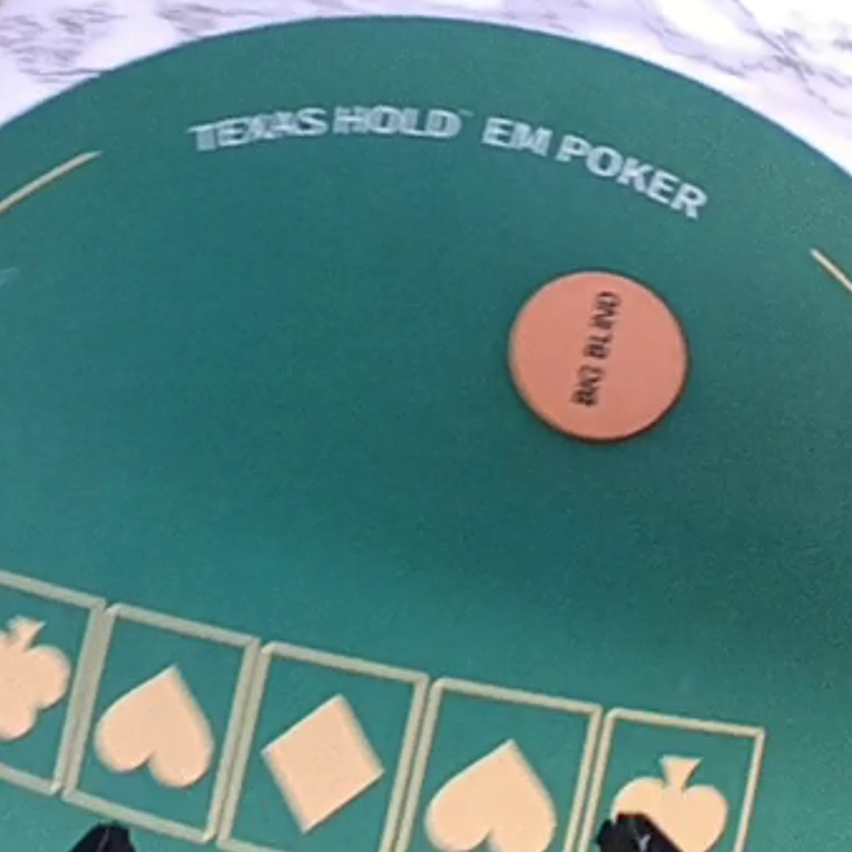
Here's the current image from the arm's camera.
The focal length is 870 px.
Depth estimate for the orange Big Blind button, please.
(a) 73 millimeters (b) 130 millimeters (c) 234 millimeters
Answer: c
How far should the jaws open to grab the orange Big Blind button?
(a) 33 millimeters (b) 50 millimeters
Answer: b
